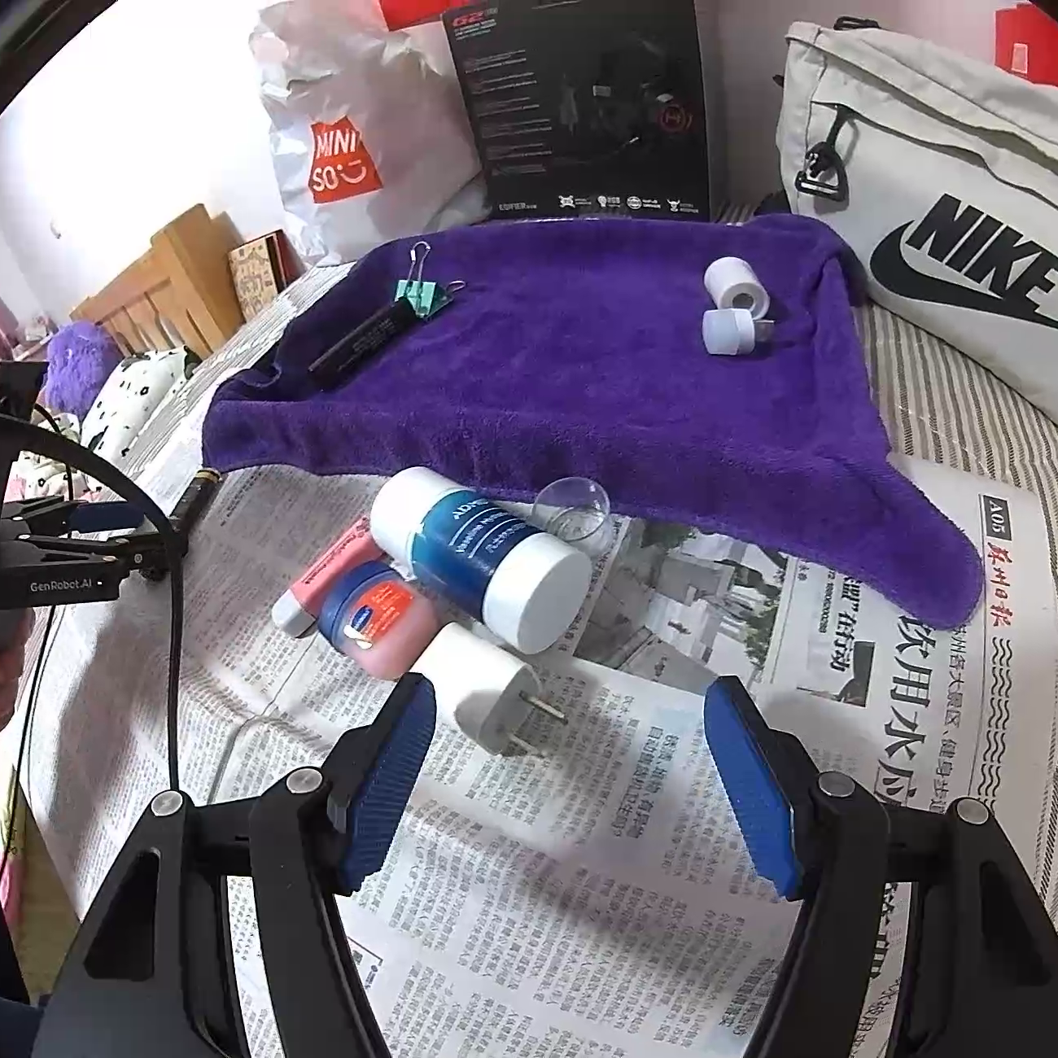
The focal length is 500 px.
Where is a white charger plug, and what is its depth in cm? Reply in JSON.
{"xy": [487, 684], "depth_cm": 13.2}
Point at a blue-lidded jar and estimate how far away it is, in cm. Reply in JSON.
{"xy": [374, 619], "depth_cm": 15.7}
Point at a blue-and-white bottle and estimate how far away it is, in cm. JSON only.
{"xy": [479, 561], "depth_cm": 14.6}
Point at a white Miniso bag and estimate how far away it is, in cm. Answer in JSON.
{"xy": [350, 155], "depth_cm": 29.5}
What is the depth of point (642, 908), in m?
0.110
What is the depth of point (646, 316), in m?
0.256
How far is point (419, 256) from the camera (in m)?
0.288
